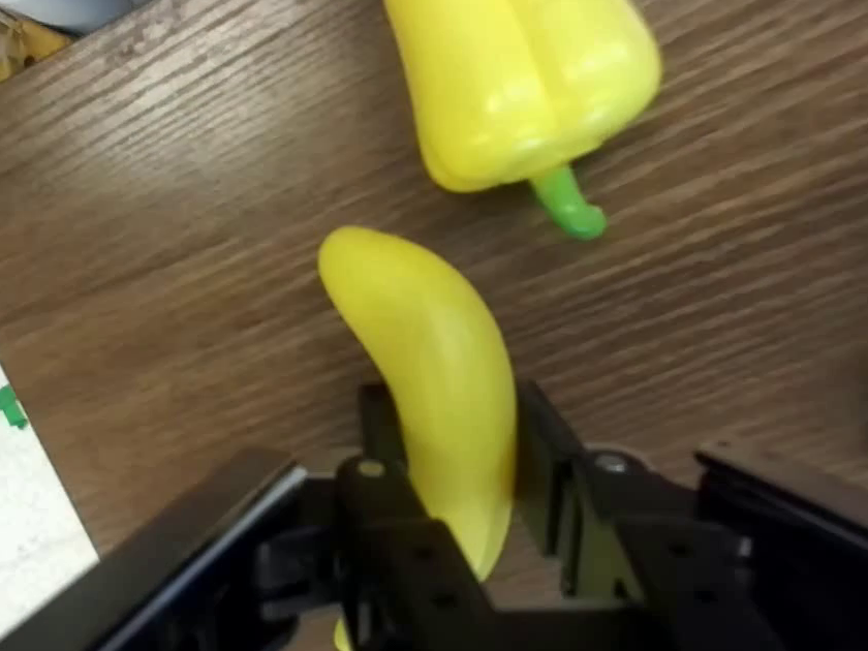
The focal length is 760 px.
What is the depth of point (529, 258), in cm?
19.0
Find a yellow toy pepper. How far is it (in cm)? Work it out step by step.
Pixel: (529, 53)
Endpoints: (413, 109), (643, 109)
Apparent span = 643 − 413 = 230 px
Physical span ≈ 4.3 cm
Depth = focal length × physical span / apparent span = 760 × 4.3 / 230 = 14.2 cm
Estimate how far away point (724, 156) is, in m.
0.180
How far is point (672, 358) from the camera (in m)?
0.191
